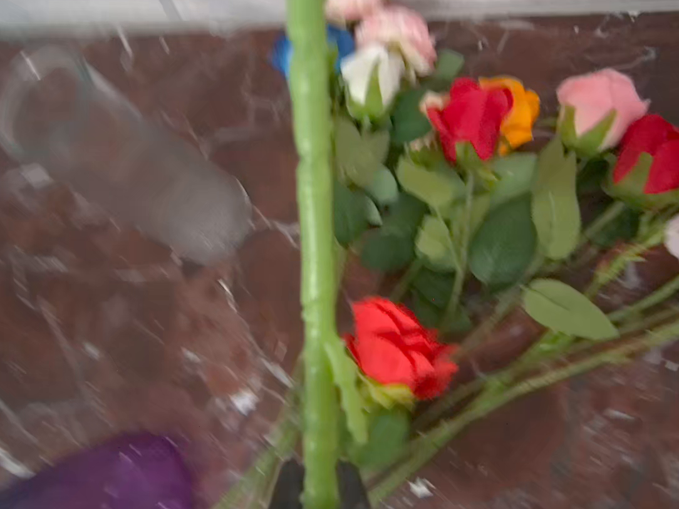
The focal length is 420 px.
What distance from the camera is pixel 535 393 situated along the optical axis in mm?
328

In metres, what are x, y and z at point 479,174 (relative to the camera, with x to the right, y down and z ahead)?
(0.109, -0.059, 0.339)

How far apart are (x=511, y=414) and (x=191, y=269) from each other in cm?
30.4

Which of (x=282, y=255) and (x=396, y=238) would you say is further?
(x=282, y=255)

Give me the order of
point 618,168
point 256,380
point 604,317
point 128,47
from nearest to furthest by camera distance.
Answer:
point 604,317 → point 618,168 → point 256,380 → point 128,47

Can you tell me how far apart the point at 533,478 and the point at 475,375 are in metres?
0.07

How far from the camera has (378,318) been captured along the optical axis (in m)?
0.30

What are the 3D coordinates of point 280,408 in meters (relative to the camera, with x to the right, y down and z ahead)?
(-0.052, 0.123, 0.365)

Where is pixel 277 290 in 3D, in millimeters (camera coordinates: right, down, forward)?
(-59, 31, 390)

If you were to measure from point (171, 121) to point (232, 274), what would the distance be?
19.0 cm

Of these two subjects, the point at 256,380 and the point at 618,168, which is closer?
the point at 618,168

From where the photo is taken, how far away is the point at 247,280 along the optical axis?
399 mm

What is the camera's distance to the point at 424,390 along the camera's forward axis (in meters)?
0.31

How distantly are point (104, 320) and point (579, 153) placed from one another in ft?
1.49

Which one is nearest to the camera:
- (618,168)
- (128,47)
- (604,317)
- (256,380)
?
(604,317)

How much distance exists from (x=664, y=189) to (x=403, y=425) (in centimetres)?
23.8

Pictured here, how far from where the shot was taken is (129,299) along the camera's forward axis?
1.382 feet

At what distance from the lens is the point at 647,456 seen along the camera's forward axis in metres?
0.31

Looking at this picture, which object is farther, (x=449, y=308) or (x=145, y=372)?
(x=145, y=372)

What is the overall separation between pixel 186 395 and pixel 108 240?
0.18 m

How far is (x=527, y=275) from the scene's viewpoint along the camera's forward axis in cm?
32.6

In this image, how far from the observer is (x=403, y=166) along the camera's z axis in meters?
0.32

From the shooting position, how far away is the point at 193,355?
15.46 inches
